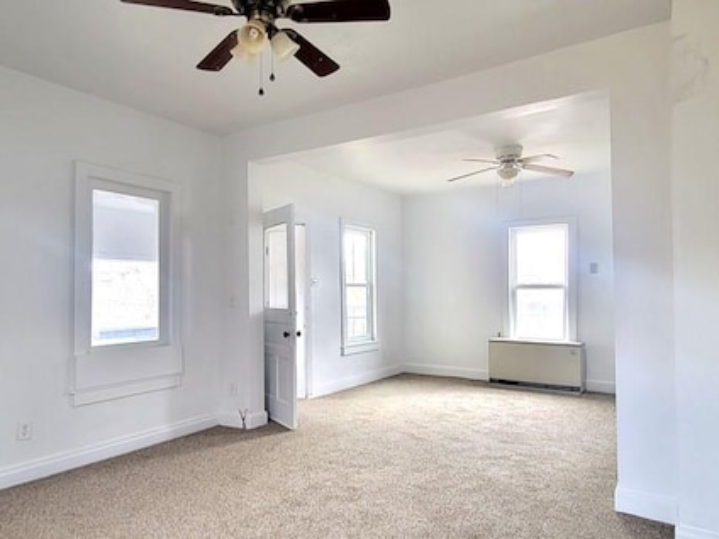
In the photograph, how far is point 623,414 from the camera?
2.56m

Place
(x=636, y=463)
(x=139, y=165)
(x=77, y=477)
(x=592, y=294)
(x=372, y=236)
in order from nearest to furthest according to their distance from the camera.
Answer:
(x=636, y=463) → (x=77, y=477) → (x=139, y=165) → (x=592, y=294) → (x=372, y=236)

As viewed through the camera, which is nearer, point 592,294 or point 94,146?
point 94,146

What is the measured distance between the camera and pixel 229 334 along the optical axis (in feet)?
14.9

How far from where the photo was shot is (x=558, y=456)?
11.2 ft

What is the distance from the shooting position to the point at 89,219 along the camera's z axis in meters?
3.76

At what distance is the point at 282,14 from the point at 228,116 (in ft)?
7.01

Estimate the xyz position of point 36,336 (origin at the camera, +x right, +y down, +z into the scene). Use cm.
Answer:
(-211, 44, 346)

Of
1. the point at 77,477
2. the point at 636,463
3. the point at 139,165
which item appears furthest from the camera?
the point at 139,165

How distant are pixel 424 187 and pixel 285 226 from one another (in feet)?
8.32

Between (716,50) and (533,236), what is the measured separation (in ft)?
14.0

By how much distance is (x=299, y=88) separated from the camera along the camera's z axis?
350 cm

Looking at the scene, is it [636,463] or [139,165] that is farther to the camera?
[139,165]

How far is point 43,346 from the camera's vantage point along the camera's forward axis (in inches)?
138

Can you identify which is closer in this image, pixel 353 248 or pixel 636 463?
pixel 636 463

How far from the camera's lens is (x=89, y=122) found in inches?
149

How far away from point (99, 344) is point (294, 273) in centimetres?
154

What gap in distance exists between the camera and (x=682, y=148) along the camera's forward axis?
208 centimetres

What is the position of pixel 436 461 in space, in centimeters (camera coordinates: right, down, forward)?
(55, 135, 340)

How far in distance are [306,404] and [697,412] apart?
3885 millimetres

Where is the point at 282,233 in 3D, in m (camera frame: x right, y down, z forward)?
(-0.73, -0.36, 4.87)

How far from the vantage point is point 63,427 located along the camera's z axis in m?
3.56

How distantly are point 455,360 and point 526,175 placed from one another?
266cm
